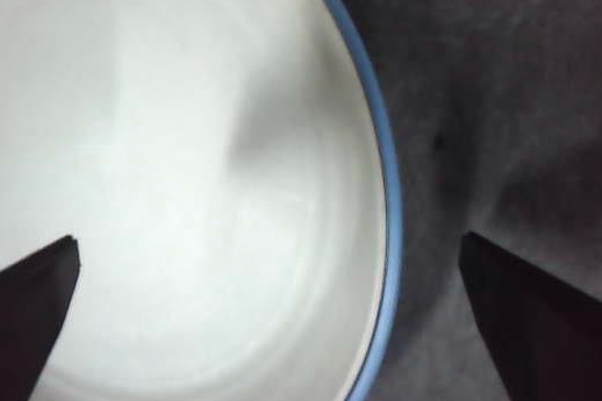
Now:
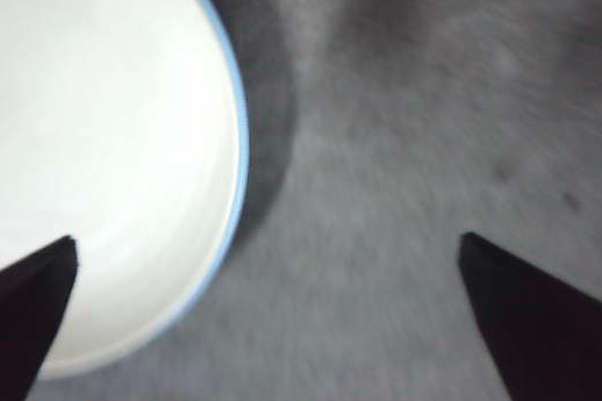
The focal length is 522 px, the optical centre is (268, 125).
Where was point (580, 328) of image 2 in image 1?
on the gripper
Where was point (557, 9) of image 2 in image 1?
out of view
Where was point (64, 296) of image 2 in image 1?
on the gripper
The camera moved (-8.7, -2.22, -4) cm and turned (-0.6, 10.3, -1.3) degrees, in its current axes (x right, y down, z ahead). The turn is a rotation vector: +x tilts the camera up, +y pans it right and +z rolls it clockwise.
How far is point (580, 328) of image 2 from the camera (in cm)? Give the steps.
Match in image 1: it moves with the camera, so can't triangulate
Estimated depth ≈ 8.1 cm
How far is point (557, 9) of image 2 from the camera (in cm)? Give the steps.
Match in image 1: out of view, so can't triangulate
Estimated depth ≈ 17.5 cm
